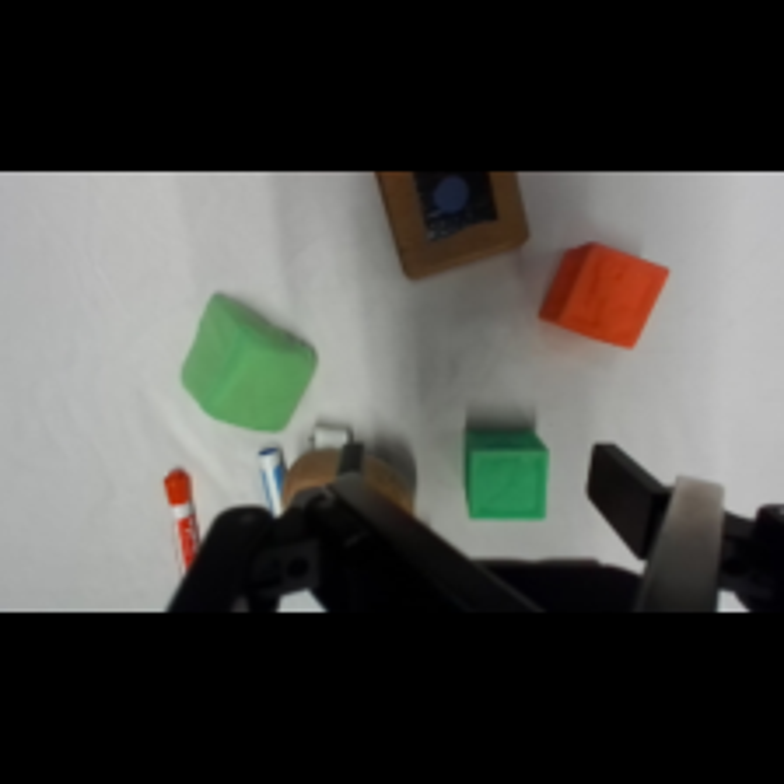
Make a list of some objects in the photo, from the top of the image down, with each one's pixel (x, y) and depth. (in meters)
brown wooden box: [509, 229]; 0.284 m
red cube: [600, 292]; 0.276 m
green cube: [246, 372]; 0.311 m
small white object: [323, 439]; 0.337 m
blue marker: [271, 463]; 0.355 m
green cube: [509, 470]; 0.305 m
brown cylindrical object: [313, 470]; 0.306 m
red marker: [180, 488]; 0.369 m

